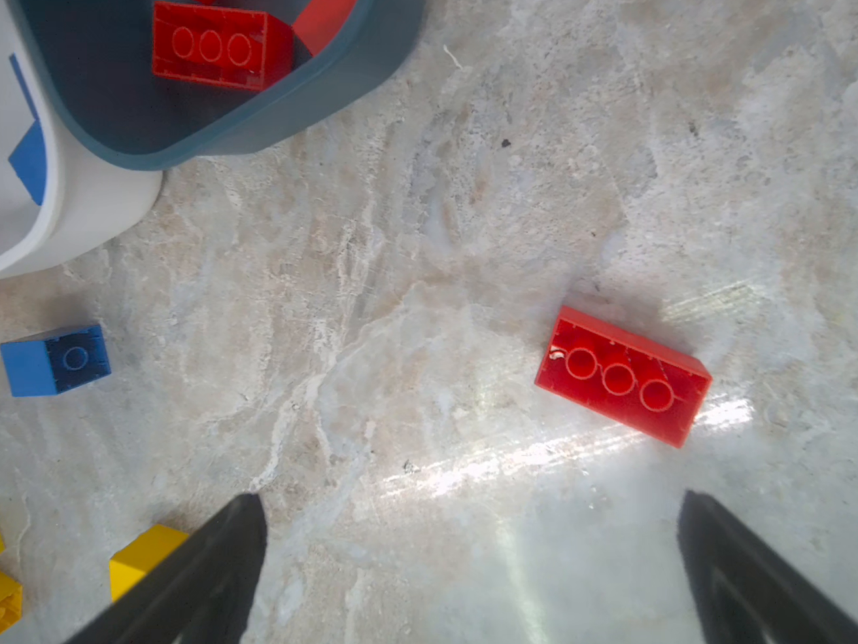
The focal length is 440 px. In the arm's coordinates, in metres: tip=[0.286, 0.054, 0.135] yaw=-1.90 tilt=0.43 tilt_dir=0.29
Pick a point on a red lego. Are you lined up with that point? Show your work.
Red lego: pixel (622, 374)
Spot straight below the gripper: (535, 347)
Error right in the picture ≈ 0.039 m
Error up in the picture ≈ -0.004 m
Picture right, in the arm's axes = (cos(yaw), sin(yaw)) = (cos(-1.90), sin(-1.90)) = (-0.323, -0.946)
Picture up, in the arm's axes = (-sin(yaw), cos(yaw)) = (0.946, -0.323)
Move = error right × picture right + error up × picture up = 0.039 × (-0.323, -0.946) + (-0.004) × (0.946, -0.323) = (-0.016, -0.036) m
New position = tip + move = (0.286, 0.054) + (-0.016, -0.036) = (0.270, 0.018) m
Distance to move = √((-0.016)² + (-0.036)²) = 0.039 m
Lined up (within 0.02 m)? 0.039 ≥ 0.02, so no
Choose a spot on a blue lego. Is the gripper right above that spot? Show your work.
Blue lego: pixel (29, 160)
Spot straight below the gripper: (535, 347)
Error right in the picture ≈ -0.287 m
Error up in the picture ≈ 0.090 m
Picture right, in the arm's axes = (cos(yaw), sin(yaw)) = (cos(-1.90), sin(-1.90)) = (-0.323, -0.946)
Picture up, in the arm's axes = (-sin(yaw), cos(yaw)) = (0.946, -0.323)
Move = error right × picture right + error up × picture up = -0.287 × (-0.323, -0.946) + 0.090 × (0.946, -0.323) = (0.178, 0.242) m
New position = tip + move = (0.286, 0.054) + (0.178, 0.242) = (0.464, 0.296) m
Distance to move = √(0.178² + 0.242²) = 0.300 m
Lined up (within 0.02 m)? 0.300 ≥ 0.02, so no
